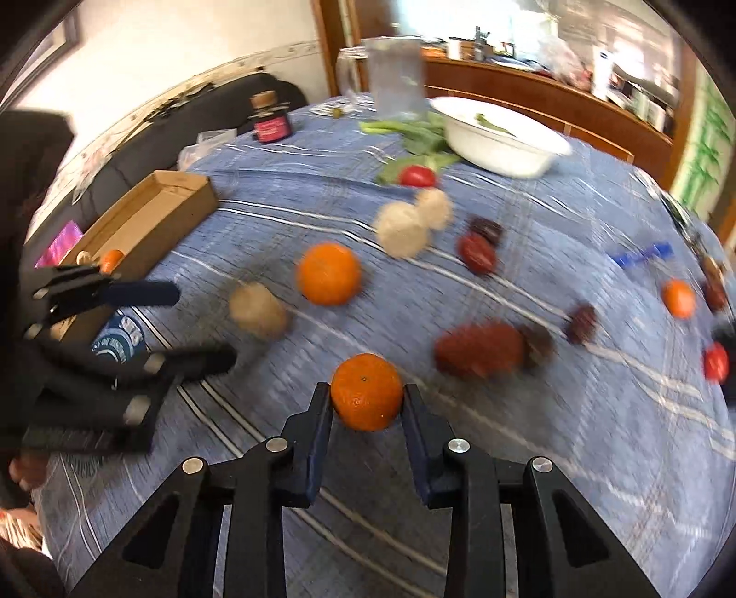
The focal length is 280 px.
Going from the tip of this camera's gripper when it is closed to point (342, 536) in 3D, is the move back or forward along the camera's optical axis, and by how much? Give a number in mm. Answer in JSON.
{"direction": "back", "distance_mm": 34}

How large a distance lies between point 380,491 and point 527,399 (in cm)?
8.3

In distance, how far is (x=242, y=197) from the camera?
271mm

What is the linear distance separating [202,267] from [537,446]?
0.26 metres

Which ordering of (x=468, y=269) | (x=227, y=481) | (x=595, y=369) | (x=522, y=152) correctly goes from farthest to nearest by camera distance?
(x=522, y=152) → (x=468, y=269) → (x=595, y=369) → (x=227, y=481)

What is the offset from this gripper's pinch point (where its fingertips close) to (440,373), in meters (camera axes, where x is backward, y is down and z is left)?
(-0.006, -0.009, -0.037)

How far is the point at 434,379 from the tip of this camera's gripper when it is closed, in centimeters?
3.5

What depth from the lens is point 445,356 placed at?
4.82 inches

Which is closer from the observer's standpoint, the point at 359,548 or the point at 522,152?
the point at 359,548

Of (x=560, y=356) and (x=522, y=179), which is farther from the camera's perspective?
(x=522, y=179)

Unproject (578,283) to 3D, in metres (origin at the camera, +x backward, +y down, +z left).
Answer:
(-0.150, -0.023, -0.145)

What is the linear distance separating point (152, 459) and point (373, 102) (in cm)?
46.3

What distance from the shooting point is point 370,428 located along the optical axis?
10.5 cm

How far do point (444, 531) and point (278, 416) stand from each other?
0.10m

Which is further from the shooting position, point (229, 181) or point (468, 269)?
point (229, 181)

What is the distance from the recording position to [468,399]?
0.12 meters

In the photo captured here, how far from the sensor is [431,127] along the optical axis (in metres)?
0.29

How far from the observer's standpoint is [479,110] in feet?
0.83

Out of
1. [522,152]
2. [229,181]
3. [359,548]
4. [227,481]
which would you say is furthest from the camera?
[229,181]

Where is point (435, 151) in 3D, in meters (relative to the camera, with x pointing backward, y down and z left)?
(-0.261, -0.179, -0.078)

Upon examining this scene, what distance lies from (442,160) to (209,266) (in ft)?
0.80

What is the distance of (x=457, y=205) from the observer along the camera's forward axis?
0.672ft

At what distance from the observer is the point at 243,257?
0.679 feet

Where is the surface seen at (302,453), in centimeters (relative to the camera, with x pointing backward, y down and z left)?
(-7.4, 3.9, 1.8)

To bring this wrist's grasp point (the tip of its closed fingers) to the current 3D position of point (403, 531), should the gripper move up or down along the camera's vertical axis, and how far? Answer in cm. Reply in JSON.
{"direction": "down", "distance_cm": 5.5}

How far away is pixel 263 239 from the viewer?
0.709ft

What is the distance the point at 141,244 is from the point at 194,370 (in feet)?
0.64
